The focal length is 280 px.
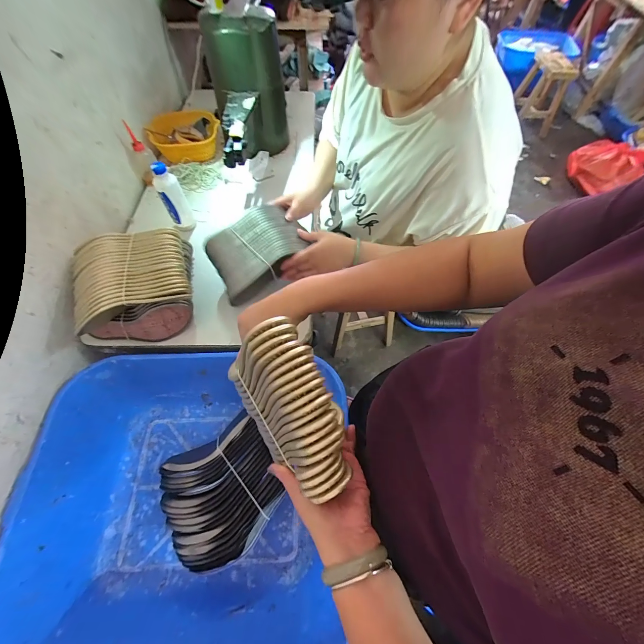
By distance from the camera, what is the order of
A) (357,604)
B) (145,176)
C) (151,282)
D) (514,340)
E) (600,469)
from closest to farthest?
1. (600,469)
2. (514,340)
3. (357,604)
4. (151,282)
5. (145,176)

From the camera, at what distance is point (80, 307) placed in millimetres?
542

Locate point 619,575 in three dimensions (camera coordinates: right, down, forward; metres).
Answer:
(0.121, 0.103, 0.114)

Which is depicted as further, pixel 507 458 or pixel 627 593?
pixel 507 458

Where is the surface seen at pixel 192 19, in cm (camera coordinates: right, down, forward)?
(-43.5, -102.0, 94.9)

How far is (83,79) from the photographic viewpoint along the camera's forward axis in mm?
680

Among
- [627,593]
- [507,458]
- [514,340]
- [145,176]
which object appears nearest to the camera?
[627,593]

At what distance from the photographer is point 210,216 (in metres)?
0.840

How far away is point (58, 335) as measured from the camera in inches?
23.05

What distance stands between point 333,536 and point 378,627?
7.4 cm

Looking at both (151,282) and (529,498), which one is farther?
(151,282)

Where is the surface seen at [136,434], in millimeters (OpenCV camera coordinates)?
(-454, 275, 690)

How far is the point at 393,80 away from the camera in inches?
18.19

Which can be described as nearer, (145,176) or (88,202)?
(88,202)

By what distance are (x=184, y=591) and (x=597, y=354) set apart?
2.532 feet

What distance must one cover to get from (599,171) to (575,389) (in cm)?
261.8

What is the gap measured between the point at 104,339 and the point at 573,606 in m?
0.780

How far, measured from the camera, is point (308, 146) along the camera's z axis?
0.962m

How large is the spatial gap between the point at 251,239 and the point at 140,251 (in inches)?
9.27

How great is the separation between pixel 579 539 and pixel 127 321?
0.716 metres

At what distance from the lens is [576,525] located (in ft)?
0.420

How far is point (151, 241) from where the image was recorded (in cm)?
60.8

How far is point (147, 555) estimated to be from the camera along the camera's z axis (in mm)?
591
